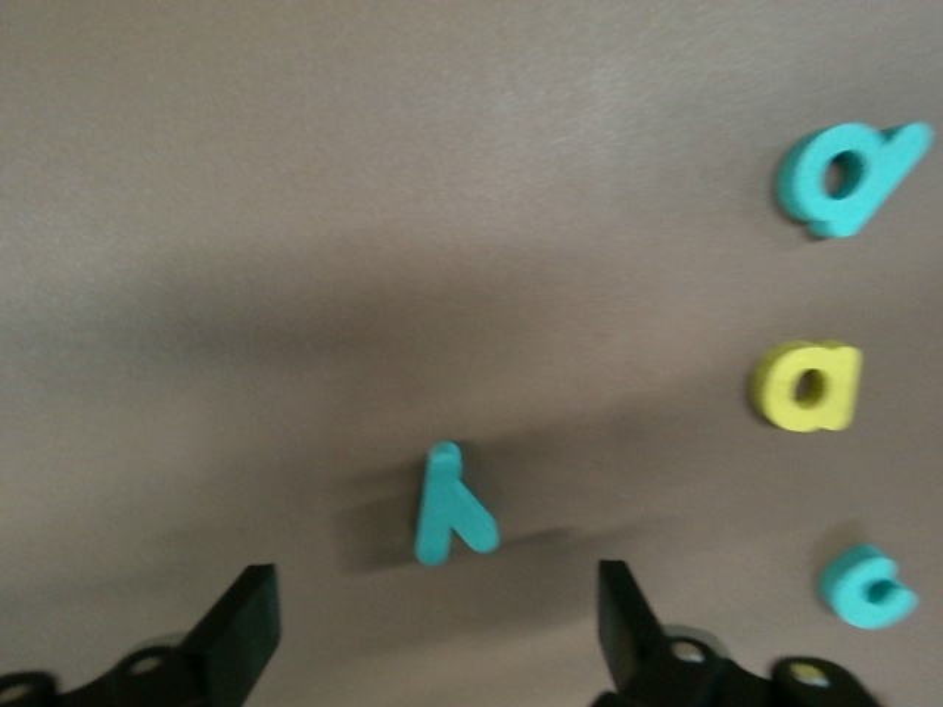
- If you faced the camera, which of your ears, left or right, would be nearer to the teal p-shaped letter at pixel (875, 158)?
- Left
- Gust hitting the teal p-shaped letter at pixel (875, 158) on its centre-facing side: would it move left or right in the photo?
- Right
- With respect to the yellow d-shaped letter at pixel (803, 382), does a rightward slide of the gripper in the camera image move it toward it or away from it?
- Toward it
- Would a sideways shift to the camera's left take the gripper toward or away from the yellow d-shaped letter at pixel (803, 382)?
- Away from
